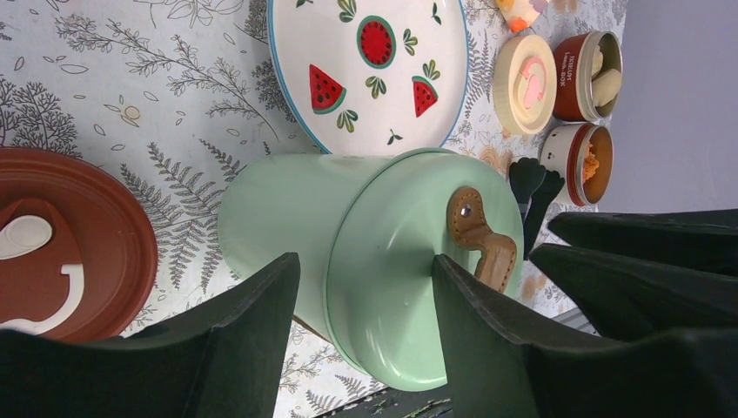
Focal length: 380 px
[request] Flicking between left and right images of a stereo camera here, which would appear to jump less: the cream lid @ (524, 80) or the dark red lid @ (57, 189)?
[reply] the cream lid
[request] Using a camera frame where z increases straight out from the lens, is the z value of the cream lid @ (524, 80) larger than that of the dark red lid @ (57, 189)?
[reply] yes
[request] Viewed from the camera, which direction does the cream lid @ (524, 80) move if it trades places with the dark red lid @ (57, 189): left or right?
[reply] left
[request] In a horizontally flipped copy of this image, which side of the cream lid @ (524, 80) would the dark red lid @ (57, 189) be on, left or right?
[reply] right
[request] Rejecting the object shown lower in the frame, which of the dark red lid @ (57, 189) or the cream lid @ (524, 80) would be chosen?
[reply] the cream lid
